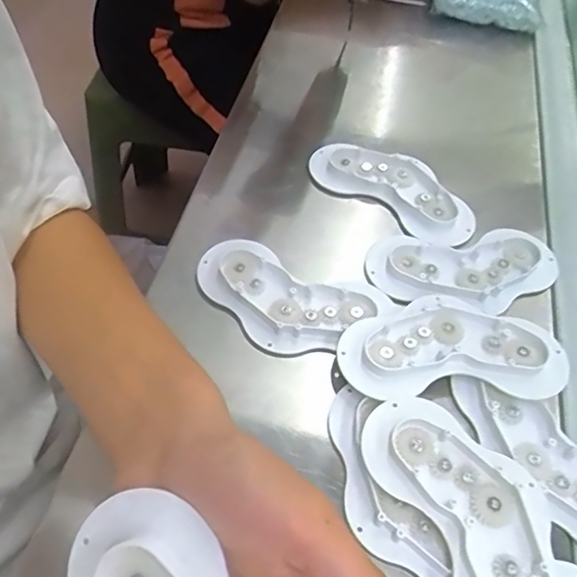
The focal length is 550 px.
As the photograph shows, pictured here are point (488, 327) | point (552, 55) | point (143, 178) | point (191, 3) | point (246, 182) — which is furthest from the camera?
point (143, 178)

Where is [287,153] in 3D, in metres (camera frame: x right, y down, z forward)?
(-0.001, -0.124, 0.503)

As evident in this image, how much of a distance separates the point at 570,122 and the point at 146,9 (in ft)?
1.907

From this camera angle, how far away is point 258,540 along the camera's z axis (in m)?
0.196

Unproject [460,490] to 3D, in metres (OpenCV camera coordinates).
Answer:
(0.098, 0.115, 0.316)

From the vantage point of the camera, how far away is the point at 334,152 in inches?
19.20

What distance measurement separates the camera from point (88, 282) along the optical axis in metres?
0.311

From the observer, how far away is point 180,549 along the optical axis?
8.11 inches

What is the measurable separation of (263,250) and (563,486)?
0.827 feet

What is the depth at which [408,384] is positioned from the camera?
0.348 metres

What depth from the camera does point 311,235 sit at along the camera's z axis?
1.483 feet

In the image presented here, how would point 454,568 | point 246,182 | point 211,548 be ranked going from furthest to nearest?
point 246,182 → point 454,568 → point 211,548

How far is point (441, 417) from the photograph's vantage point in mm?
338

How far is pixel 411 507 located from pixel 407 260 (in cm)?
18.4

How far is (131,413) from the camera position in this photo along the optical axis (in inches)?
9.51

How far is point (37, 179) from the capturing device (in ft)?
1.037

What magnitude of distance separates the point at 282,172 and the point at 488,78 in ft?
1.038

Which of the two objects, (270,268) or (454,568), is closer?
(454,568)

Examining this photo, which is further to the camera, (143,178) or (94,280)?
(143,178)

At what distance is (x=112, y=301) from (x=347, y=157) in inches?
10.55

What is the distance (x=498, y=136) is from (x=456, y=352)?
45.3 cm

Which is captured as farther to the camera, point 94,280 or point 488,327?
point 488,327

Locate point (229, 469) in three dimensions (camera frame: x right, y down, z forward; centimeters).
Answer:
(-2.2, 6.7, 20.3)
